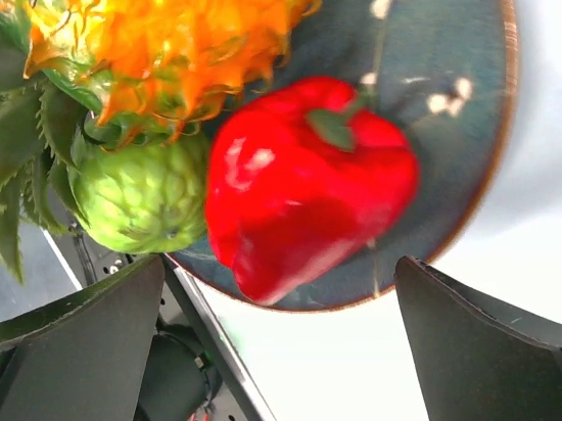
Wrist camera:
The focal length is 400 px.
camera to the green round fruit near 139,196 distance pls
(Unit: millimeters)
Estimated at 168 mm.

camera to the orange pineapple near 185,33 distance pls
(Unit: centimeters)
Maybe 11.6 cm.

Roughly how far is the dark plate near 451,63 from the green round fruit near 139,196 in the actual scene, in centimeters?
Roughly 13.6 cm.

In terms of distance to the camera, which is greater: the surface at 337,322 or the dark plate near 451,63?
The surface at 337,322 lies farther out.

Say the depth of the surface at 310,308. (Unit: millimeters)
It's roughly 214 mm from the lens.

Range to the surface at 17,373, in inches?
Roughly 2.7 in from the viewpoint.

